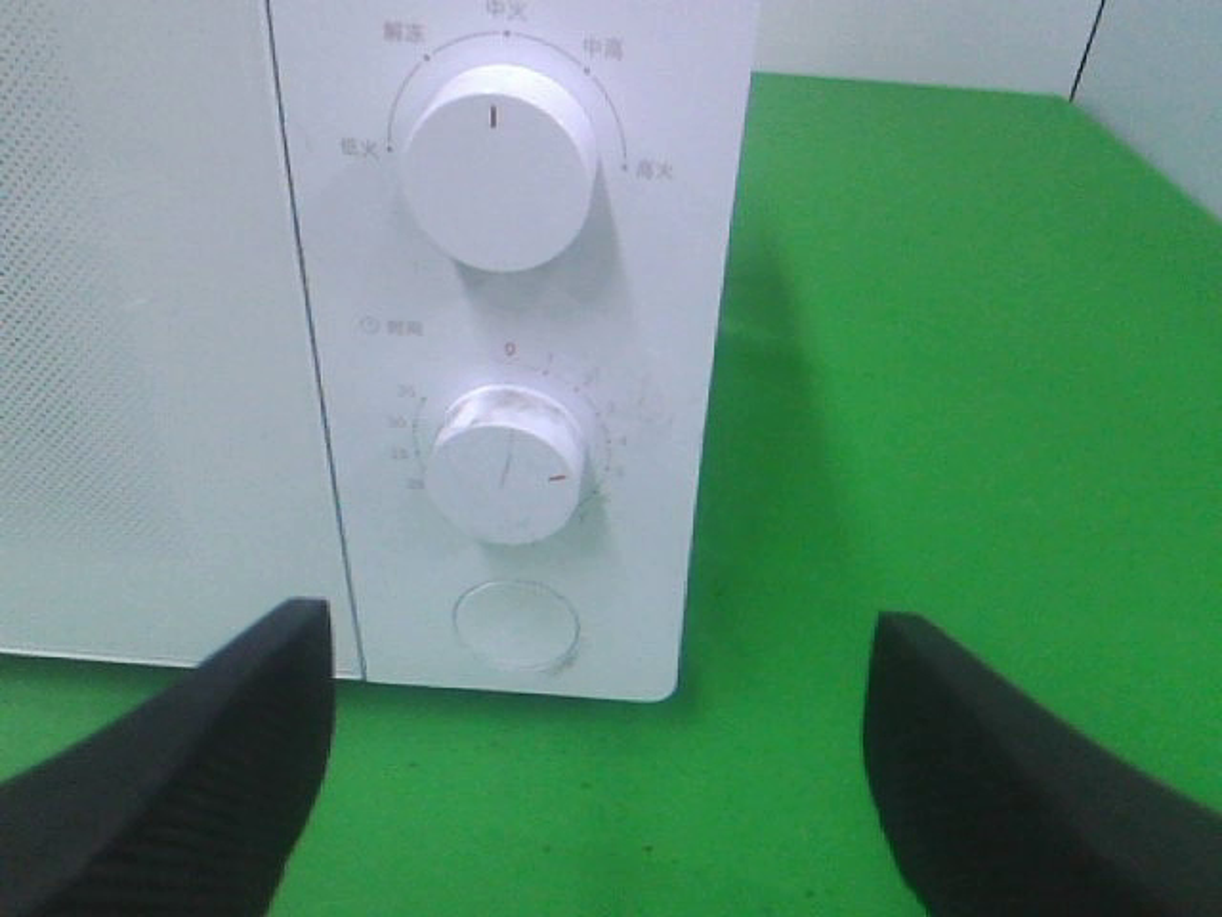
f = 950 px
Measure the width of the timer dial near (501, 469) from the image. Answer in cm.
3.5 cm
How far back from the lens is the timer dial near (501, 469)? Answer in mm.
218 mm
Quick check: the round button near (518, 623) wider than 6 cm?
No
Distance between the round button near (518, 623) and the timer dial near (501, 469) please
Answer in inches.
2.5 in
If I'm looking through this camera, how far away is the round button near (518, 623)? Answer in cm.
26.3 cm
